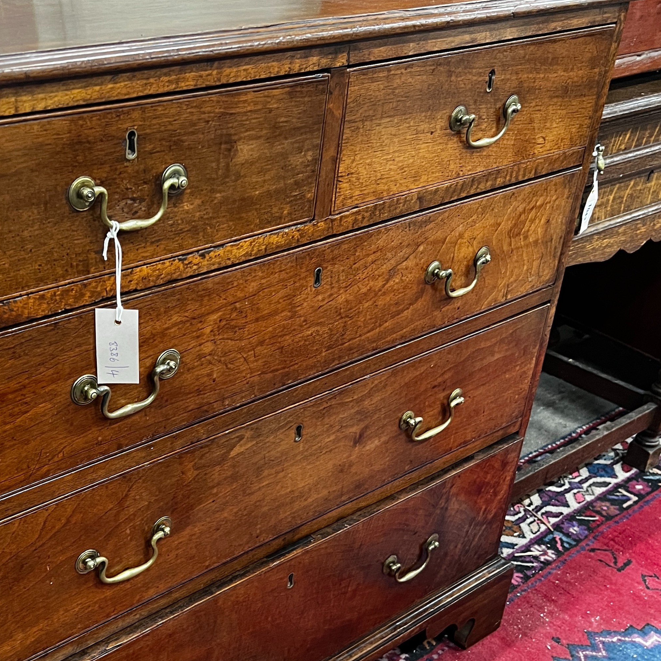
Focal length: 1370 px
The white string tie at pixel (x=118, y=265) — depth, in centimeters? About 109.5 centimeters.
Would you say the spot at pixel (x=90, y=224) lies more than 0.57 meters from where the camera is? Yes.
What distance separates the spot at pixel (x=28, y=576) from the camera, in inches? The spot at pixel (x=28, y=576) sits about 46.4 inches away.
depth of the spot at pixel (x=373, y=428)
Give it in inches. Close to 55.9 inches.
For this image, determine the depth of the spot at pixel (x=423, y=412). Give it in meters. It's 1.474 meters away.
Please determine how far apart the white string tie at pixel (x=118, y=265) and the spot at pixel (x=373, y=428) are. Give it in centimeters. That's roughly 43.2 centimeters.
